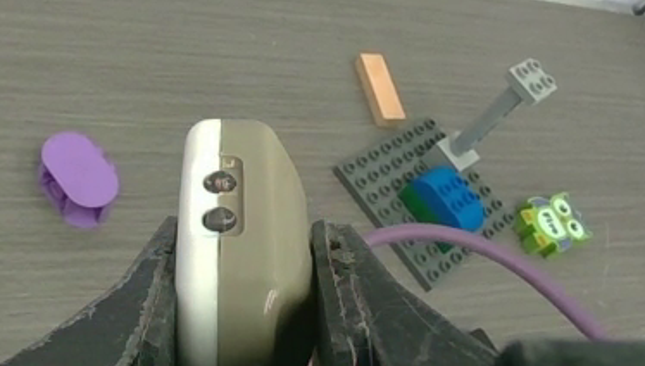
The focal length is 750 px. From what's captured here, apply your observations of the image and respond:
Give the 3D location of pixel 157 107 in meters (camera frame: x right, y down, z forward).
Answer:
(-0.135, -0.061, 0.598)

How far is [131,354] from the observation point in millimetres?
82

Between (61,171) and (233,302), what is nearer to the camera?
(233,302)

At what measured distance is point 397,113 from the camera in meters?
0.690

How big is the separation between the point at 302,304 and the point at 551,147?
2.319 ft

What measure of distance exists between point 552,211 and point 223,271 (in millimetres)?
633

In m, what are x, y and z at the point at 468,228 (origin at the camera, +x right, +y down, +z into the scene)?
(0.117, 0.036, 0.612)

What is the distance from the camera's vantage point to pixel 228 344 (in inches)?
4.17

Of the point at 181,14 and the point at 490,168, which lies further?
the point at 490,168

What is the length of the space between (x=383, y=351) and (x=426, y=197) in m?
0.543

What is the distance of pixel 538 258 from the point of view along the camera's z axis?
27.08 inches

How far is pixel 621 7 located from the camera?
0.995 m

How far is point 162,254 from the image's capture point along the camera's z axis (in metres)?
0.120

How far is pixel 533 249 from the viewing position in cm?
68.4

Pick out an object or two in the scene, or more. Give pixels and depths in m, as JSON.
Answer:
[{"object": "remote control", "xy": [238, 173], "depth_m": 0.121}]

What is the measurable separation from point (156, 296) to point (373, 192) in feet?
1.761

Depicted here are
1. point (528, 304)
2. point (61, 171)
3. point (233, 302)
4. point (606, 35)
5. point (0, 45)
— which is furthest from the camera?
point (606, 35)

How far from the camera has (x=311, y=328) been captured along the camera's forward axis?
116 millimetres
